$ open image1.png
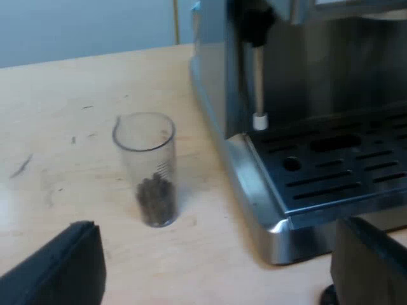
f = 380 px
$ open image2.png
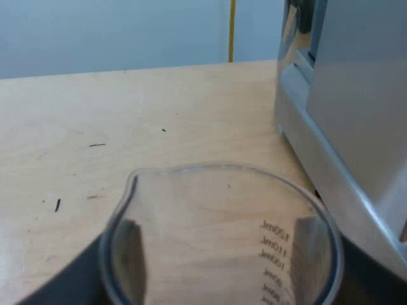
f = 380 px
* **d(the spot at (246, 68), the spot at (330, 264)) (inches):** 13.8
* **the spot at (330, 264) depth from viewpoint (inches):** 3.6
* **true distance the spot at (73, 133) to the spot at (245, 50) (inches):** 25.0
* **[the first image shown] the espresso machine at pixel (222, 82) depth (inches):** 14.7
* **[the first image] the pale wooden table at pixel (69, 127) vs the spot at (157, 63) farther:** spot at (157, 63)
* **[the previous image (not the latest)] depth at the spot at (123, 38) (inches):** 41.8
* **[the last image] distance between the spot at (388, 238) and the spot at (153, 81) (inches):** 11.5
